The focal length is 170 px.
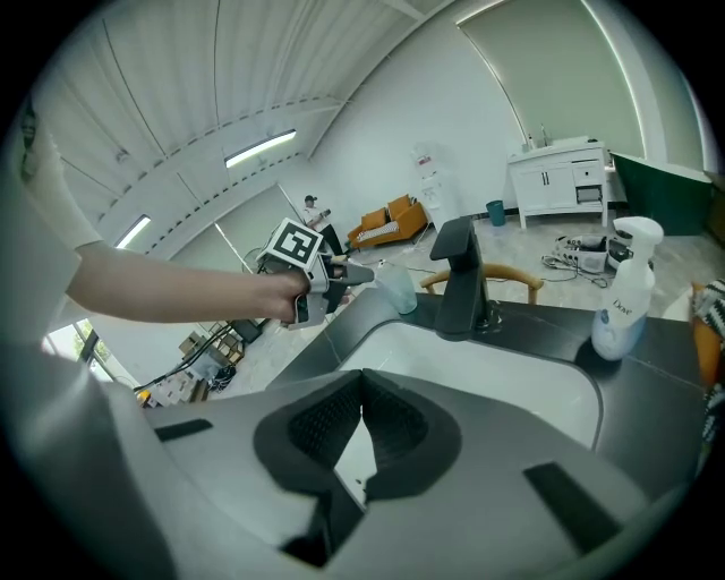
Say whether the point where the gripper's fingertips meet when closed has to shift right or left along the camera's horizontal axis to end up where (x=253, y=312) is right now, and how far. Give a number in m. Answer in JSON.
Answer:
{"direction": "left", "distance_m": 0.142}

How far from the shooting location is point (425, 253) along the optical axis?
221.1cm

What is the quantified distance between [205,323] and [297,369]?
411.3 centimetres

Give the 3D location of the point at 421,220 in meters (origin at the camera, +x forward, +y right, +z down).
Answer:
(2.710, 1.019, -1.153)

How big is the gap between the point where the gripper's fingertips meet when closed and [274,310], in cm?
16.9

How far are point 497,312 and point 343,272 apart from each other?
11.01 inches

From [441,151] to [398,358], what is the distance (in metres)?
2.697

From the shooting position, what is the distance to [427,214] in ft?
8.908

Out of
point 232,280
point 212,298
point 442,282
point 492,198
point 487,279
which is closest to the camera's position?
point 212,298

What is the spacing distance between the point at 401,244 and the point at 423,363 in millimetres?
2843

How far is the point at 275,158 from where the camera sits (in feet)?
9.800

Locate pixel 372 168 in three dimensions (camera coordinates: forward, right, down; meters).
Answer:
(2.786, 0.187, -2.221)

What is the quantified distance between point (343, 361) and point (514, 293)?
1.299m

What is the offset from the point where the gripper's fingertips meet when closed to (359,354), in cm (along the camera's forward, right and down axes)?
(28.4, 0.1, 10.4)

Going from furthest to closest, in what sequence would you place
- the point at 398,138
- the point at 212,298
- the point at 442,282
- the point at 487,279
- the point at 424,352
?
the point at 398,138, the point at 442,282, the point at 487,279, the point at 424,352, the point at 212,298

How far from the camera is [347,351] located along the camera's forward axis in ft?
1.330

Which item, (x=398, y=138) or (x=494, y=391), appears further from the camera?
(x=398, y=138)

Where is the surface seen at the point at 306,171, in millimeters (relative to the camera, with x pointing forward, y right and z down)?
(3743, -1412, -2960)

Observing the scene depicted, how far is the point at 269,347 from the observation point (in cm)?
246.1

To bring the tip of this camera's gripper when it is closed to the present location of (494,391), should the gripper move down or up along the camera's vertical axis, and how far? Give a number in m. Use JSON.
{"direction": "down", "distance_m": 0.099}

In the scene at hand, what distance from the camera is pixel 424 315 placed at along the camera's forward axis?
0.357 metres

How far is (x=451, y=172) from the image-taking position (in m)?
1.960

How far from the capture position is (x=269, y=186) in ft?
11.015

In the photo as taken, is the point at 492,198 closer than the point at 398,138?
Yes

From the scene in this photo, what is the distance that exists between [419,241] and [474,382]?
2.636m

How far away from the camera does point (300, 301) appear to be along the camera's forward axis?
0.249 metres
